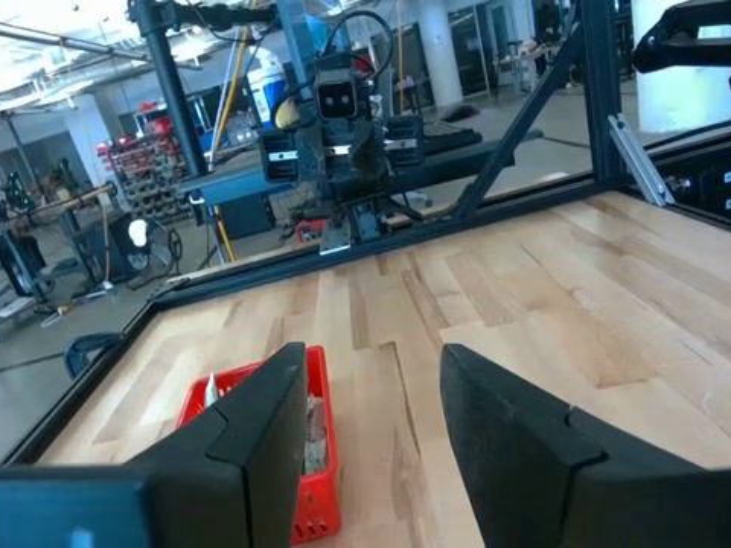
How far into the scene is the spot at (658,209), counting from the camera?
61.3 cm.
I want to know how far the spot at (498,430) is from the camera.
7.8 cm.
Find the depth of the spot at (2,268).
346.6 cm.
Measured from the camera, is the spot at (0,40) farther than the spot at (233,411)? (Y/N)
Y.
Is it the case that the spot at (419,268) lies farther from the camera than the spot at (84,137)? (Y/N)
N.
